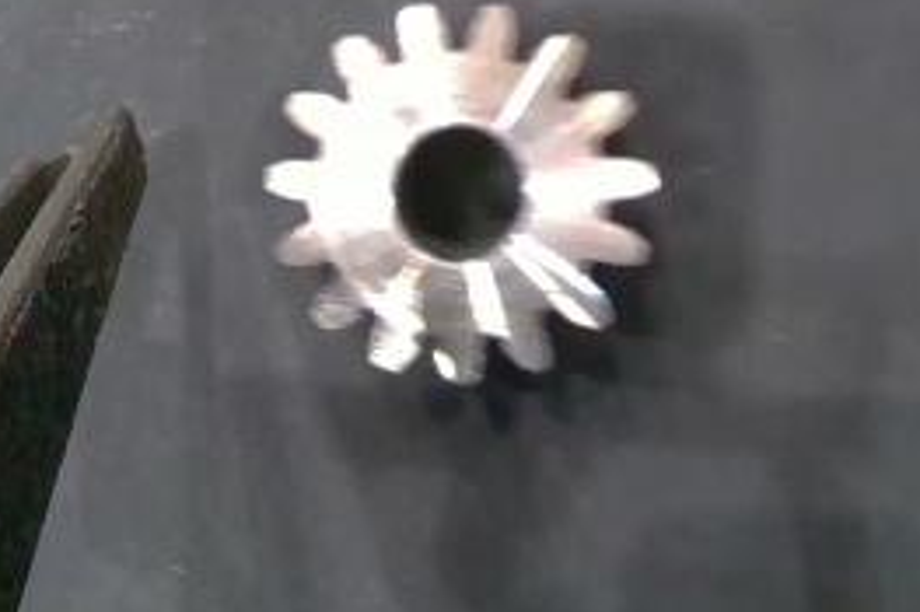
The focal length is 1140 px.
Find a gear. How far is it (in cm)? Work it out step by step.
Position in the image: (453, 138)
Edge pixels: (435, 365), (488, 9)
Size in the image = √((488 - 435)² + (365 - 9)²) = 360 px
Real size ≈ 4.2 cm
Depth = focal length × real size / size in the image = 1140 × 4.2 / 360 = 13.3 cm
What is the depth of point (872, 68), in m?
0.149
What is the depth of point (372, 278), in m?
0.129
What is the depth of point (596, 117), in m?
0.126
